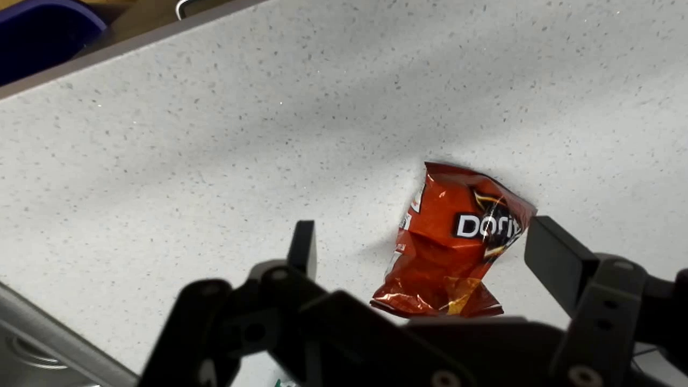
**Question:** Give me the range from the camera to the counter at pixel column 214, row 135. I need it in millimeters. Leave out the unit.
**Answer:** 271

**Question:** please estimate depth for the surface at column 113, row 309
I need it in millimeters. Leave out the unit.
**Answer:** 367

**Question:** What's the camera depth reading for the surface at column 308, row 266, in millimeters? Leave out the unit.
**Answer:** 127

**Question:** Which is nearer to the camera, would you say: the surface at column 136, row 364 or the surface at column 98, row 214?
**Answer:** surface at column 98, row 214

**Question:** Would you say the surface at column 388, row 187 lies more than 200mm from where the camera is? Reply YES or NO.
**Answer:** YES.

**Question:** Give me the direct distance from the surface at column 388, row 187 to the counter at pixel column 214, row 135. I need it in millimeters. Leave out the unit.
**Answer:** 141

